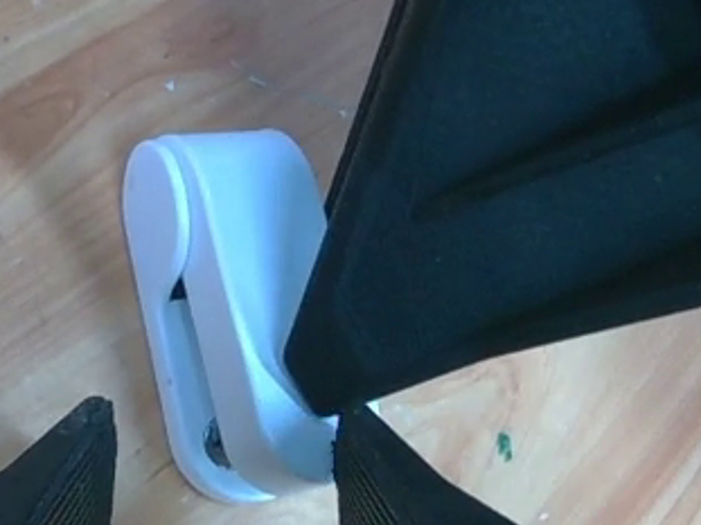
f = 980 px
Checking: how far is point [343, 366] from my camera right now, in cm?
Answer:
14.5 centimetres
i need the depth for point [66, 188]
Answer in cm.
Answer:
17.7 centimetres
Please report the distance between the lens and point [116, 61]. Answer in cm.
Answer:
19.0 centimetres
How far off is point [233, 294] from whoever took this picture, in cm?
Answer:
15.2 centimetres
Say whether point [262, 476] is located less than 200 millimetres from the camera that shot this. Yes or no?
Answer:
yes
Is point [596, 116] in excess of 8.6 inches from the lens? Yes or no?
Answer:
no
